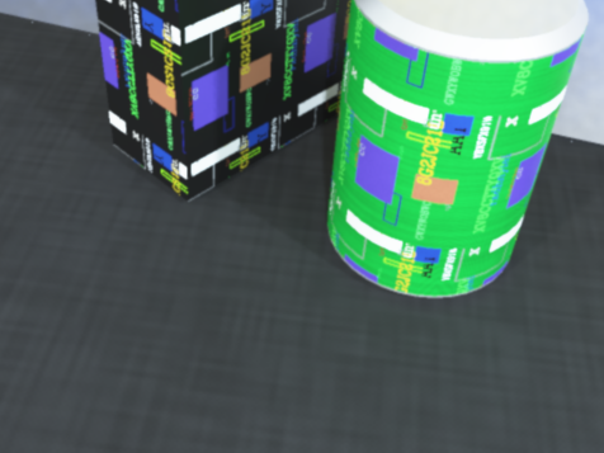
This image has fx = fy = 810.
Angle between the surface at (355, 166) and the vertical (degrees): 0
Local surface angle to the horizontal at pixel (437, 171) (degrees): 90
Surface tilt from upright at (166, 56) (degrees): 0
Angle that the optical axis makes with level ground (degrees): 44
